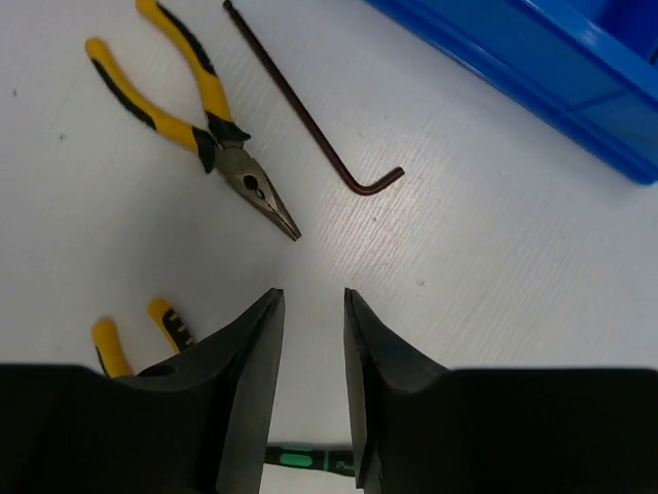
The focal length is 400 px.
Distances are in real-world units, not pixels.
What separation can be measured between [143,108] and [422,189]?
0.573 feet

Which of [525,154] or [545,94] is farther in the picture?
[525,154]

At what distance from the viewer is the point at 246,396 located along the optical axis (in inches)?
3.22

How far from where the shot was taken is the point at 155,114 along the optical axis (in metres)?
0.230

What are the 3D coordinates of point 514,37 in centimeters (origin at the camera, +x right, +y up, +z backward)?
(9.3, 10.9, -20.1)

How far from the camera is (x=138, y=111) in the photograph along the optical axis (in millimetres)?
229

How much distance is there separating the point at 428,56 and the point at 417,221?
10.3 centimetres

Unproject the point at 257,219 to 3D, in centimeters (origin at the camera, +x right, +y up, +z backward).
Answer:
(-4.5, 2.1, -25.5)

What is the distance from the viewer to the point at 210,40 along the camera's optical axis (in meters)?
0.239

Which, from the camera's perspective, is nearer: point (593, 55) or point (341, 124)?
point (593, 55)

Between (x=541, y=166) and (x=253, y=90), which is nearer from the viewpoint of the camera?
(x=253, y=90)

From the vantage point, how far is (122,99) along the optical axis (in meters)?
0.227

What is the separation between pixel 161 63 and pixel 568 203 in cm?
27.5

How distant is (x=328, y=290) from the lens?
0.265 m

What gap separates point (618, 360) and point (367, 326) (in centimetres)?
27.7

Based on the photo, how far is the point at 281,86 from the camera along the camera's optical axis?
24.4 centimetres

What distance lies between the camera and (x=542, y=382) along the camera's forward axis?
0.107ft

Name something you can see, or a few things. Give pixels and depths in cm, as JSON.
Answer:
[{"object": "small green-and-black-handled screwdriver", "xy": [299, 455], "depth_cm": 27.2}]
